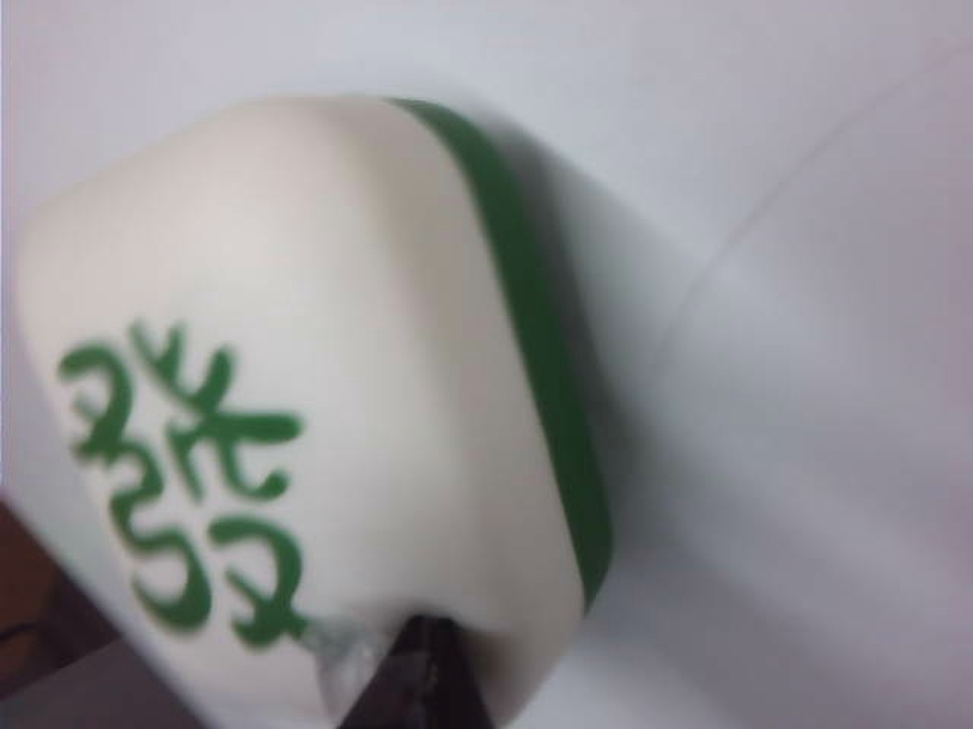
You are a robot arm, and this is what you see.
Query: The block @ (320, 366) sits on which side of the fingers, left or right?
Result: left
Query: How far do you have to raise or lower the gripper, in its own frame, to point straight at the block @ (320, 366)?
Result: up by 0.033 m
